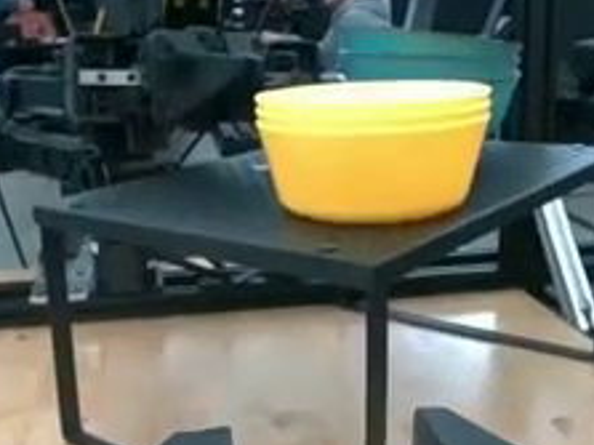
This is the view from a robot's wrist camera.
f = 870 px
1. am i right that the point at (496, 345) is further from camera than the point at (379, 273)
Yep.
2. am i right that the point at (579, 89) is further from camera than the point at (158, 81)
Yep.
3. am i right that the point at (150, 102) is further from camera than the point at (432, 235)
Yep.
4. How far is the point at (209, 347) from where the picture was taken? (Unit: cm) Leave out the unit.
67.1
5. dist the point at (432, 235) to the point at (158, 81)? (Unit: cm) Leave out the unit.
24.1
